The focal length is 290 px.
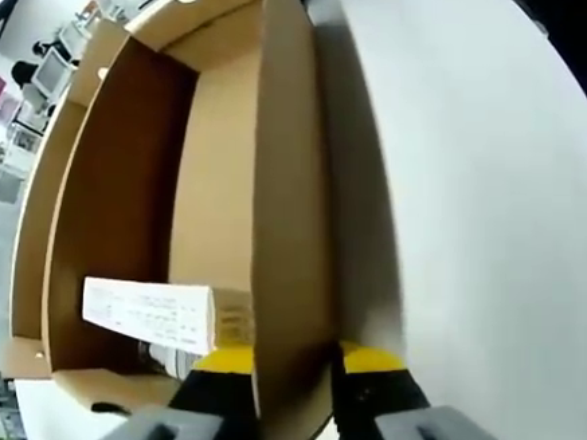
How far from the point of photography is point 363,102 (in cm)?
17.5

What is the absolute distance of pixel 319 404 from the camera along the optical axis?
9.7 cm

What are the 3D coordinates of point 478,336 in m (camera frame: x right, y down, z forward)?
(0.093, 0.058, 0.111)

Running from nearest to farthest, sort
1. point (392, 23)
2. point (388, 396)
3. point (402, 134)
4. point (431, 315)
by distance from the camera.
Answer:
point (388, 396) → point (431, 315) → point (402, 134) → point (392, 23)

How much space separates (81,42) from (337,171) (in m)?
3.404

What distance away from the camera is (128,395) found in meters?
0.102

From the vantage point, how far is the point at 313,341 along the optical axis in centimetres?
10.2

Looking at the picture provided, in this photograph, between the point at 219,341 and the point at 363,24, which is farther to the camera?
the point at 363,24

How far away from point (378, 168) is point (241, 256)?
0.327 feet

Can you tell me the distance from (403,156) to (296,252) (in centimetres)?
9.5

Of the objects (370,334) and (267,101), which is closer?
(267,101)

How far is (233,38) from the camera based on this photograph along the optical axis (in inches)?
8.68

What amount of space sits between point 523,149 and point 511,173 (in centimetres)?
2.0

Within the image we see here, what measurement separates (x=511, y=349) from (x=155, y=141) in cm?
28.8

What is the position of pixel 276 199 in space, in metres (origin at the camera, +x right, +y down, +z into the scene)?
(-0.006, -0.007, 0.096)

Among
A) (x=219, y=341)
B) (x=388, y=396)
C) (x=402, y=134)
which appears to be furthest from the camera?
(x=402, y=134)

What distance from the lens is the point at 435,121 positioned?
150 mm

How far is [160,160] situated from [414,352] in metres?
0.231

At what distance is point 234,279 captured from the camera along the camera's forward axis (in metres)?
0.173

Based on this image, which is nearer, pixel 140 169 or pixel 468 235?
pixel 468 235

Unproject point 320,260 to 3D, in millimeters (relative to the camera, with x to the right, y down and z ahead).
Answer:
(12, 18, 123)

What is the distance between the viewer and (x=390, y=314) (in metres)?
0.134

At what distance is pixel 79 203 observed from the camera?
153 millimetres
